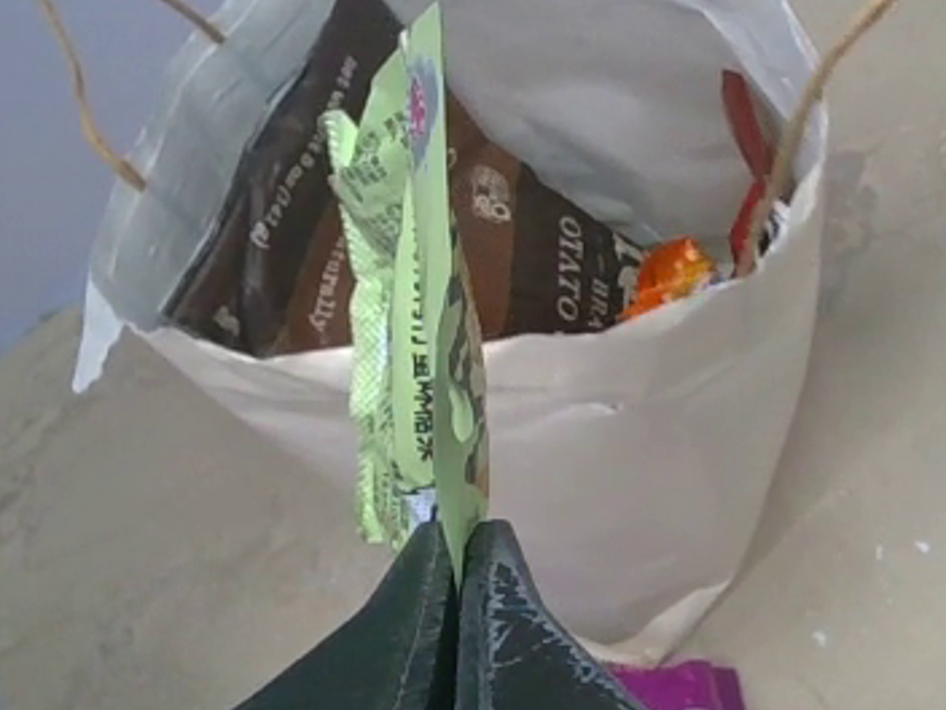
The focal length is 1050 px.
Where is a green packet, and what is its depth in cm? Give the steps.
Position in the image: (417, 383)
Edges: (389, 61), (427, 517)
Size in the image = √((427 - 389)² + (517 - 61)²) = 458 px
Actual size ≈ 6.0 cm
Distance = focal length × actual size / size in the image = 1050 × 6.0 / 458 = 13.8 cm
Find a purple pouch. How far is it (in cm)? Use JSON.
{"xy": [692, 695], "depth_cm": 48.7}
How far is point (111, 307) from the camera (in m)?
0.387
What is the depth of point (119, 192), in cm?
40.5
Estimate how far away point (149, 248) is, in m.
0.403
